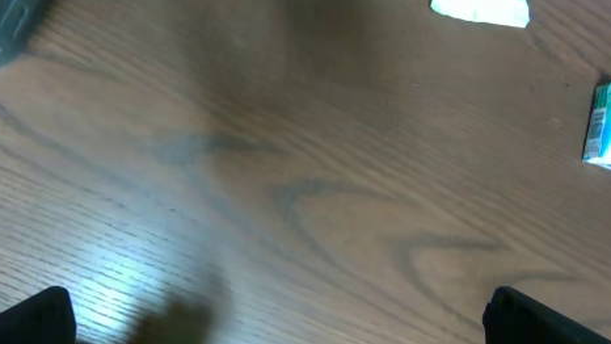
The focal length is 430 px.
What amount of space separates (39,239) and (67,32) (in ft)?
0.499

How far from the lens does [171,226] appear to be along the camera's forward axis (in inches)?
12.43

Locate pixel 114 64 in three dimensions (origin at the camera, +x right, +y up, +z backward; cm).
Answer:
(-14.3, 8.0, -30.7)

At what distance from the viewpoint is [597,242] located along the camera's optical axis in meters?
0.424

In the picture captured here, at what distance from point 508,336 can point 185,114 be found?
0.277 metres

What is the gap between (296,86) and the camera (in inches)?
13.61

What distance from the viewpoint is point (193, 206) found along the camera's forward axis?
321 mm

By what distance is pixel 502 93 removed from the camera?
39.9 centimetres

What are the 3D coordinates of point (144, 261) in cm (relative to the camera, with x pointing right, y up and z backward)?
(-12.0, -6.7, -31.0)

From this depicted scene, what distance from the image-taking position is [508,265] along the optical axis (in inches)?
15.61

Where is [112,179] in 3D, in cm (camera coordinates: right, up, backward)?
(-14.3, -0.5, -30.5)

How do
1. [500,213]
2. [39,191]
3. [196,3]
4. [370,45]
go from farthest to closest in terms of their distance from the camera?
[500,213] → [370,45] → [196,3] → [39,191]

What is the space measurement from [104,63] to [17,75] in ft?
0.198

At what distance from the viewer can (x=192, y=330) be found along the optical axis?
31.9 centimetres

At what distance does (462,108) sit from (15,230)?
372 millimetres

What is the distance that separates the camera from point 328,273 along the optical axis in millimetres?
350

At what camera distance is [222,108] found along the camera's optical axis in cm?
32.8

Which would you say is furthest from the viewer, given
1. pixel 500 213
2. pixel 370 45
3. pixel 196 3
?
pixel 500 213

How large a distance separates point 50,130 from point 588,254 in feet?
1.575

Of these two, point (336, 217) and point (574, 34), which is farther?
point (574, 34)

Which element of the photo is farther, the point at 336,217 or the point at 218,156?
the point at 336,217

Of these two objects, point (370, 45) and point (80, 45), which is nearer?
point (80, 45)

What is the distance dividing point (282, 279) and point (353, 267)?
6.0cm
